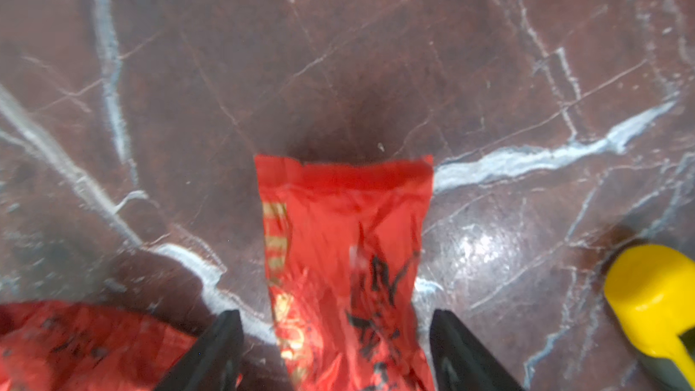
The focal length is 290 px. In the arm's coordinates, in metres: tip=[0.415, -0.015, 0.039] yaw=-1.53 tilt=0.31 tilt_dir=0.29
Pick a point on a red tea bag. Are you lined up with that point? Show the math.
Red tea bag: pixel (344, 245)
Where the gripper would land: (335, 324)
Gap right in the image ≈ 0.003 m
Gap up in the image ≈ 0.027 m
Image right, in the arm's axes = (cos(yaw), sin(yaw)) = (cos(-1.53), sin(-1.53)) = (0.041, -0.999)
Image up, in the arm's axes = (-sin(yaw), cos(yaw)) = (0.999, 0.041)
Move = gap right · image right + gap up · image up = 0.003 · (0.041, -0.999) + 0.027 · (0.999, 0.041) = (0.027, -0.002) m
Goal = tip + move = (0.415, -0.015) + (0.027, -0.002) = (0.442, -0.017) m
Length of the move = √(0.027² + (-0.002)²) = 0.027 m
Lined up (within 0.02 m)? 0.027 ≥ 0.02, so no
